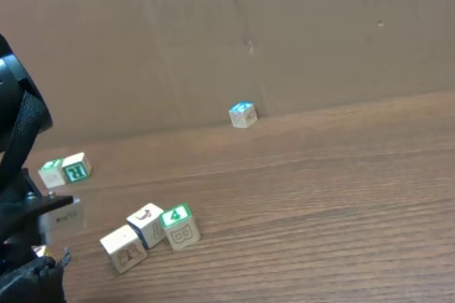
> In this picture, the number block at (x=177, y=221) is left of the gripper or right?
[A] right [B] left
B
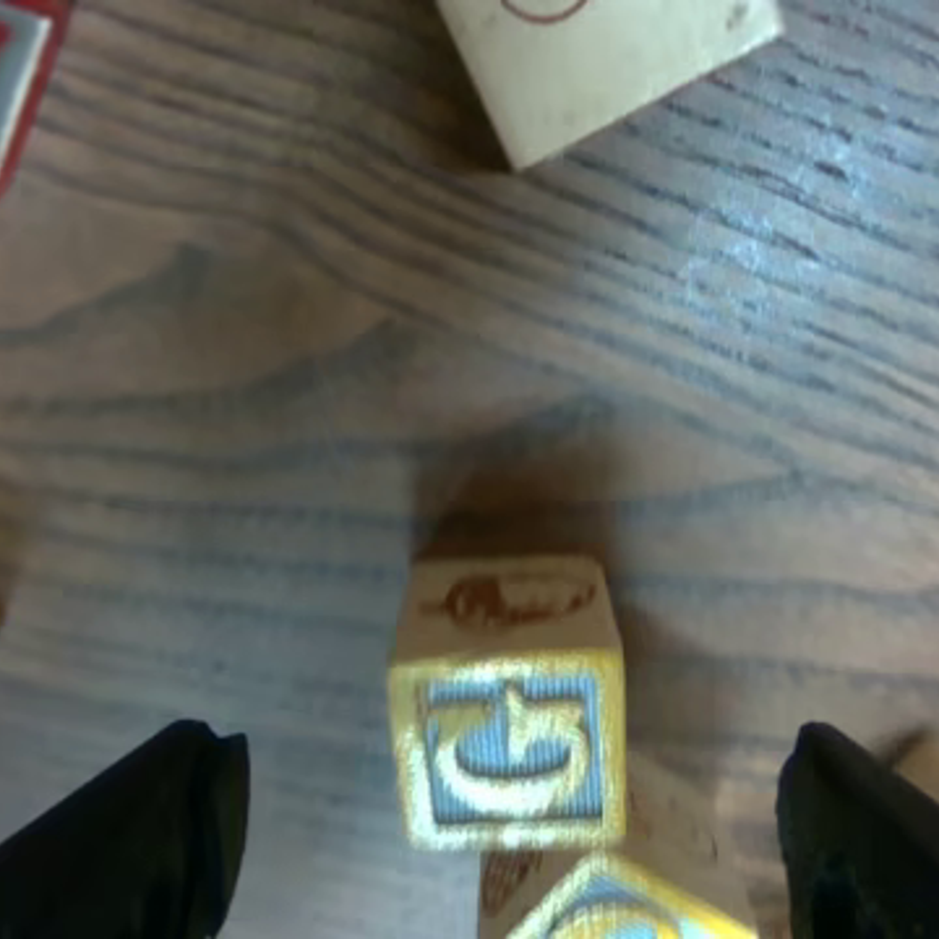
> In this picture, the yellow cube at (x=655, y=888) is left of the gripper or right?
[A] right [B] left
A
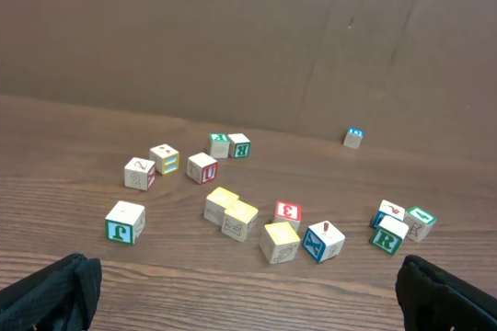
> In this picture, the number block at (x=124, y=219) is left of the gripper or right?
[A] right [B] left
B
